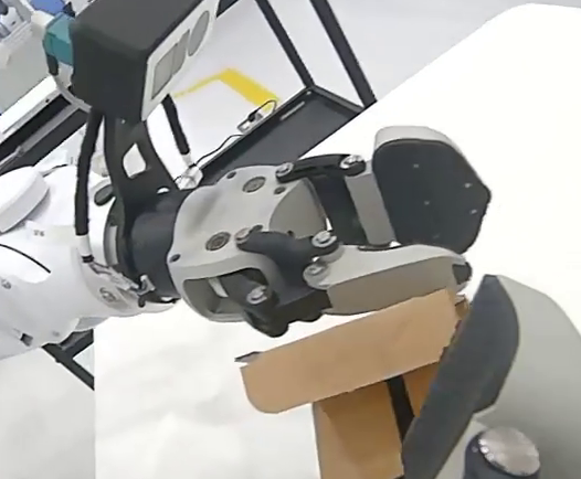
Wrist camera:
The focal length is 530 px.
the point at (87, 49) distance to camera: 7 in
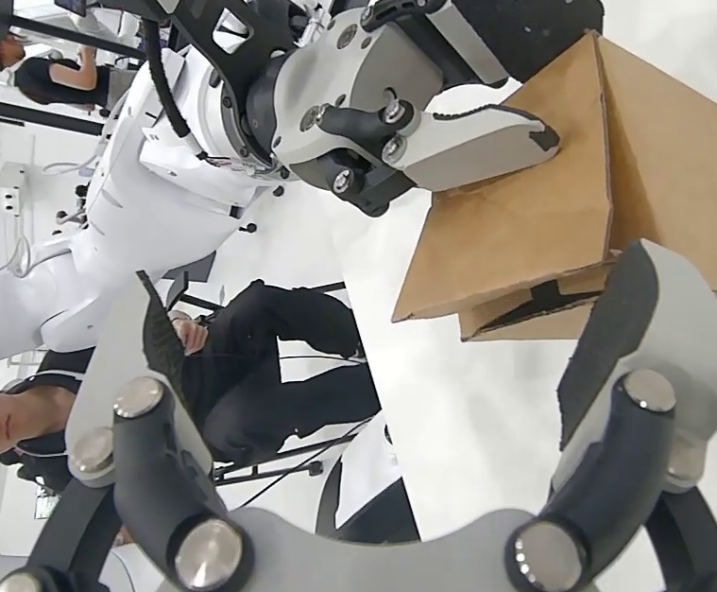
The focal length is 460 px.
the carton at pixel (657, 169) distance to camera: 5 in
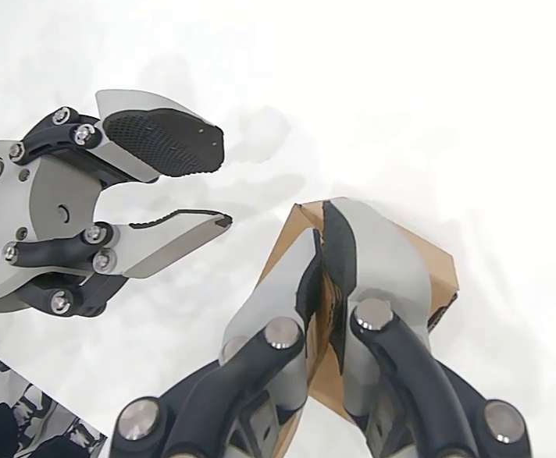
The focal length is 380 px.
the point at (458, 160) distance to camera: 9 in
